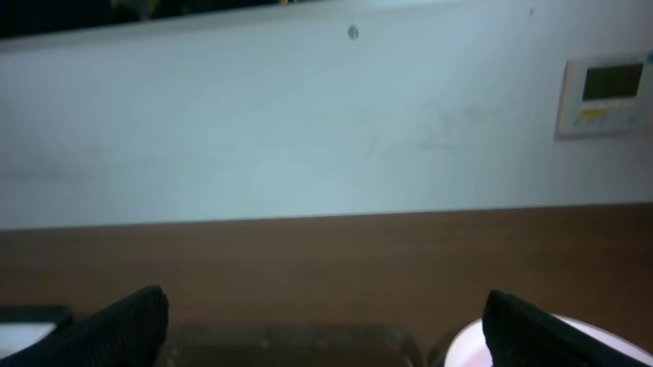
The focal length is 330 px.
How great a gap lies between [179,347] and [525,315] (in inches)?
16.06

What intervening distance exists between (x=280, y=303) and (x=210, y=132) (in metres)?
0.357

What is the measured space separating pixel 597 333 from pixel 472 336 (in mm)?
114

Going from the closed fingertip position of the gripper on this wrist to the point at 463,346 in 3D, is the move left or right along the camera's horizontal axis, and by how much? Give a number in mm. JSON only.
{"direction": "right", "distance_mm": 136}

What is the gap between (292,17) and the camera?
0.555 m

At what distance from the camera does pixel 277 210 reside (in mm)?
677

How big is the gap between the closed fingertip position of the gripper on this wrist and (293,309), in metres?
0.362

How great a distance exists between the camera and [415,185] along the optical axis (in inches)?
25.19

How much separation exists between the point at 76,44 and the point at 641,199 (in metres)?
1.079

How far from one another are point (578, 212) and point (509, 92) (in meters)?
0.257

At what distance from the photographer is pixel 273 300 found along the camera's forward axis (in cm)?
45.1

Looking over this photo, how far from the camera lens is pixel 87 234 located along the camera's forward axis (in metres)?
0.698

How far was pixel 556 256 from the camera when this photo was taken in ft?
1.581

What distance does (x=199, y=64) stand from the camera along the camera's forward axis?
0.592m

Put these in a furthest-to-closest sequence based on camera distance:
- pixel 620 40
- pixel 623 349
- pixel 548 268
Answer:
pixel 620 40, pixel 548 268, pixel 623 349

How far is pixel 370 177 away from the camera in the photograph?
64.1cm

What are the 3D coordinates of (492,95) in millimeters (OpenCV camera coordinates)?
(293, -151, 572)

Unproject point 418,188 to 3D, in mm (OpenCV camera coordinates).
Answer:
(184, 11, 641)

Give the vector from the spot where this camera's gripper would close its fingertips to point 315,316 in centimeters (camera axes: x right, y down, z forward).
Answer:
(-1.0, 13.4, 32.0)

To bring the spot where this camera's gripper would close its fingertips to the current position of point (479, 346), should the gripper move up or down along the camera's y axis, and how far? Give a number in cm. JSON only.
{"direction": "down", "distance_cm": 12.7}

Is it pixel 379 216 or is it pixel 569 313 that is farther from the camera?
pixel 379 216

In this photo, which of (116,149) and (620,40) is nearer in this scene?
(620,40)

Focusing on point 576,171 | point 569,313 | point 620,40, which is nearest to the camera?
point 569,313

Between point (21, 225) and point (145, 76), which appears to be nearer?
point (145, 76)

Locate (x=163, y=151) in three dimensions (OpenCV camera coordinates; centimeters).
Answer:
(-31.5, -6.1, 65.1)

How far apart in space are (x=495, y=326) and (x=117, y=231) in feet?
2.569

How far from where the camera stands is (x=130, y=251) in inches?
24.33
